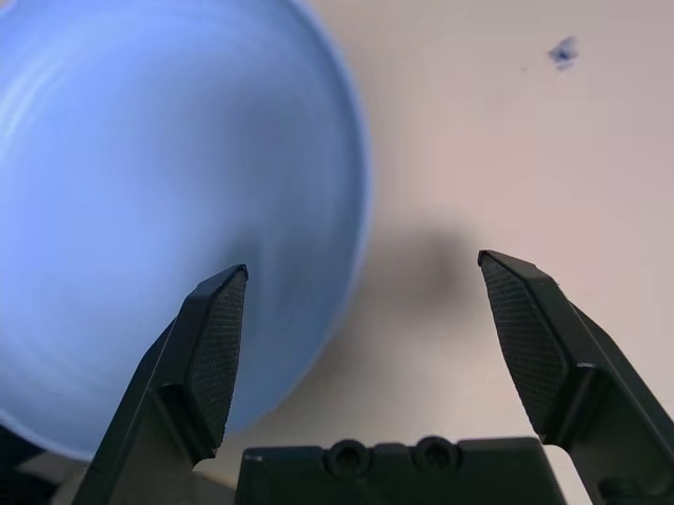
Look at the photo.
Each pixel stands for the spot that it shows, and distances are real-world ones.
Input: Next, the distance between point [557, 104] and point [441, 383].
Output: 11.8 cm.
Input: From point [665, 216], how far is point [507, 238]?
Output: 5.5 cm.
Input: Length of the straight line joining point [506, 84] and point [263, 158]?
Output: 10.1 cm.
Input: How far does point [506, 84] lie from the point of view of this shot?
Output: 16.3 cm.
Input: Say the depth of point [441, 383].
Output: 16.5 cm.
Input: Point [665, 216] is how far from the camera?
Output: 14.9 cm.
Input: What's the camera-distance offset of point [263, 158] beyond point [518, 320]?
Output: 7.0 cm.
